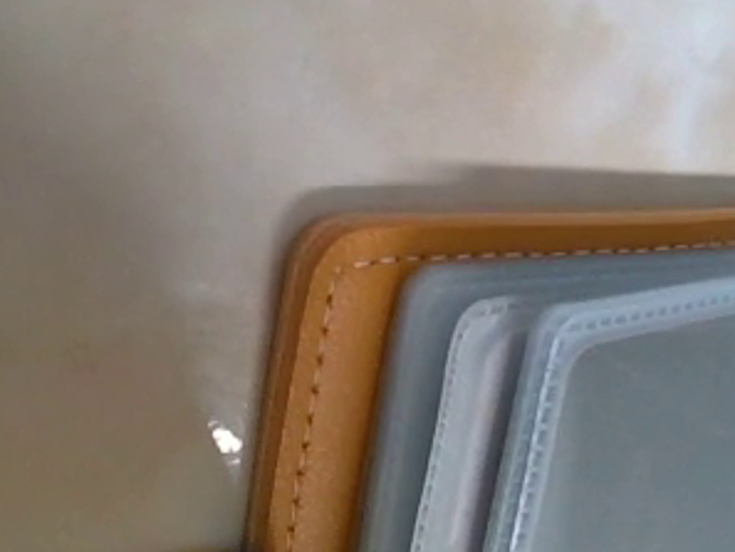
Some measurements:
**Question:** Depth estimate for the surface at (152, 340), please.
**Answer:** 8.0 cm.

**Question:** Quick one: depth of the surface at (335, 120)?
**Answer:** 8.4 cm.

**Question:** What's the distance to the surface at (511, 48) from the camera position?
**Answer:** 9.3 cm.

